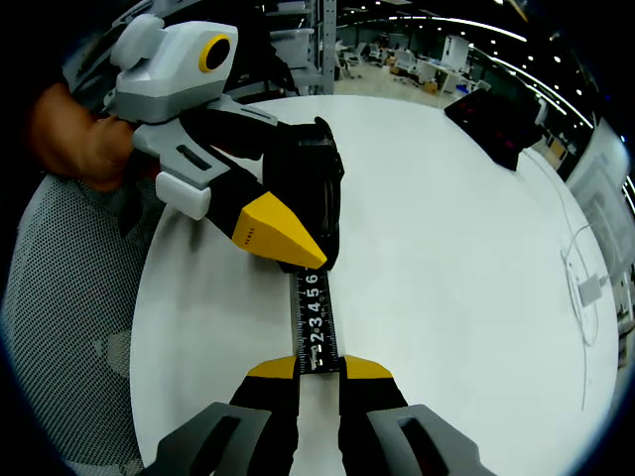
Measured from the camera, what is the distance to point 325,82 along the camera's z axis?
88.5cm

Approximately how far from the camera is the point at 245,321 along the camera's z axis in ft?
0.447

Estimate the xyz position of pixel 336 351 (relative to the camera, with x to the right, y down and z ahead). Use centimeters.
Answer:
(0.9, 5.7, 11.0)

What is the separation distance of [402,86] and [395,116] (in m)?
3.510

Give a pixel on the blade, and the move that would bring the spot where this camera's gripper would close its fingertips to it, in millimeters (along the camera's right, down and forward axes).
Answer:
(315, 322), offset (-7, -19, -5)

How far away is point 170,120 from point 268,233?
0.113 m

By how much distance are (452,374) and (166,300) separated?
0.236 meters

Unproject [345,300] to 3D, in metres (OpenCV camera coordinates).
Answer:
(0.018, 0.034, 0.143)

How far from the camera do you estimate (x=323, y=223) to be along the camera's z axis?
12.7cm

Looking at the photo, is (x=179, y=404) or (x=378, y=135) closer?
(x=179, y=404)

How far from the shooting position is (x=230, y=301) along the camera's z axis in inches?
5.64

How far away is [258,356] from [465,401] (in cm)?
15.9

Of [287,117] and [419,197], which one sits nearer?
[419,197]

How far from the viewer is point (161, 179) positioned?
81 mm

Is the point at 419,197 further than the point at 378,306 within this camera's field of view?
Yes

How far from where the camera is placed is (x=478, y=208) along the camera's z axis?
185mm

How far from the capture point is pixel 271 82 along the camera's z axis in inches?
28.95

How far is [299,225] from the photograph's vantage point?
0.107 m
